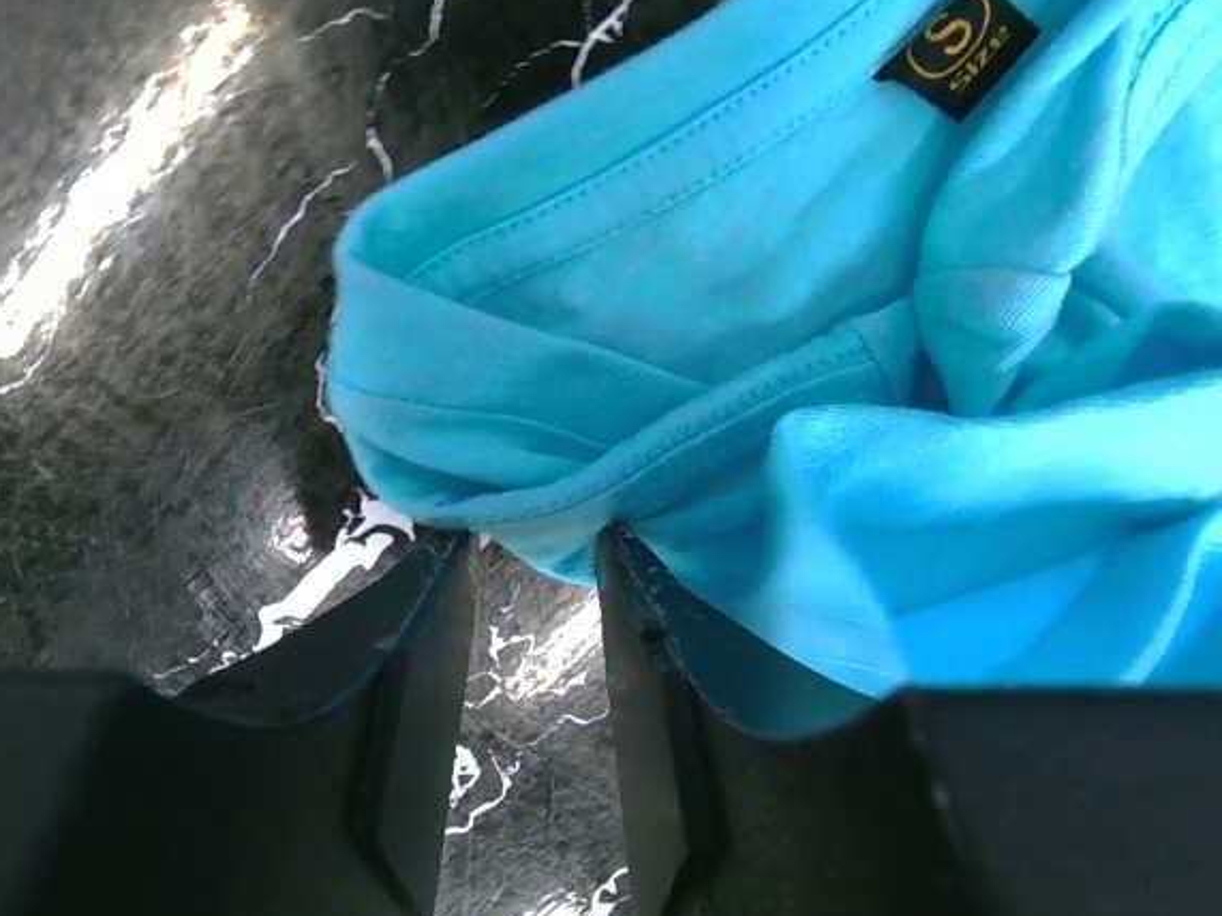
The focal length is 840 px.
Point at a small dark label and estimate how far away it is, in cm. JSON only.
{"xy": [968, 48], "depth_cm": 12.3}
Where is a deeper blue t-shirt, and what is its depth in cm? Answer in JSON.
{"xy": [876, 356], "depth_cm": 13.6}
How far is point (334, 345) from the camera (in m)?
0.123
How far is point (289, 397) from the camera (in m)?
0.136
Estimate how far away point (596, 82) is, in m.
0.119
